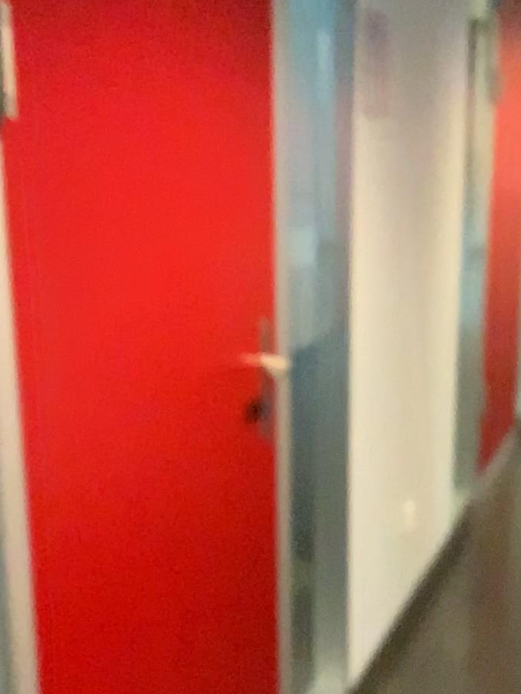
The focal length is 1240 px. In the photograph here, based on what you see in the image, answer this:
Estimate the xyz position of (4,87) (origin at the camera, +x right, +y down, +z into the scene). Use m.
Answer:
(-0.29, -0.29, 1.45)

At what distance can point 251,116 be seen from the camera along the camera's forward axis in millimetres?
2178

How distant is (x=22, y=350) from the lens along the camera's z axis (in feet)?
4.94

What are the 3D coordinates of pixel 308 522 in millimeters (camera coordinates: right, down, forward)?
(111, 408, 2860)

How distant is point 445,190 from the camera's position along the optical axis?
3.60 meters

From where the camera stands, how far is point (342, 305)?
9.65 ft

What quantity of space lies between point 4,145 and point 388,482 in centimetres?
211

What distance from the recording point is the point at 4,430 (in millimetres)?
1478

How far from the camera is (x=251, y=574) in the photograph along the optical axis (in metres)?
2.32

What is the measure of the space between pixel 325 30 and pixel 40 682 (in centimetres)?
166

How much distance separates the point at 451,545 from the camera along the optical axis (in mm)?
4045

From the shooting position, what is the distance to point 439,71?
11.2ft

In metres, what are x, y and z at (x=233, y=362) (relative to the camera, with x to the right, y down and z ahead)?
(-0.05, 0.03, 2.17)

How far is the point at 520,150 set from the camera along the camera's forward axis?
497 centimetres
